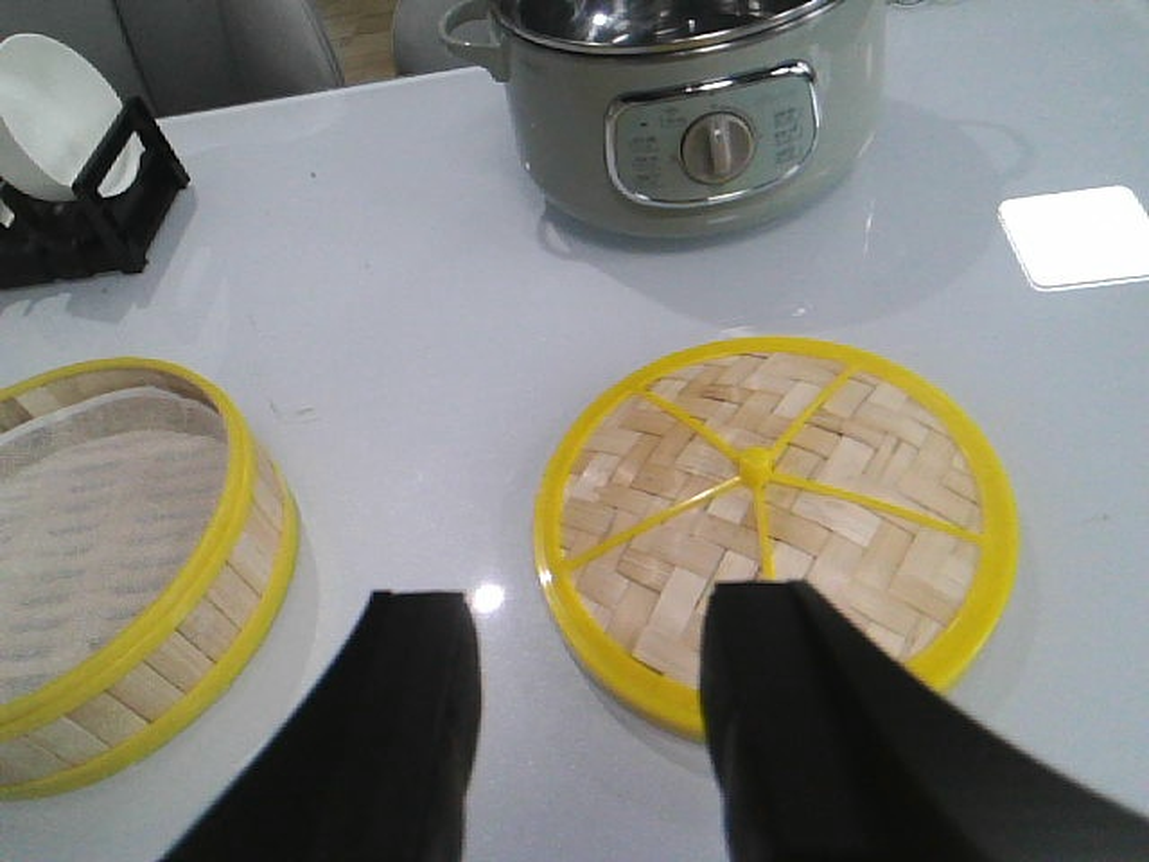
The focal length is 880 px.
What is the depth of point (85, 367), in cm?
50.2
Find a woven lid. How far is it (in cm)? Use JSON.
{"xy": [747, 458], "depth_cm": 40.7}
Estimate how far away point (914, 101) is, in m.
0.641
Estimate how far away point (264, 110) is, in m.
0.805
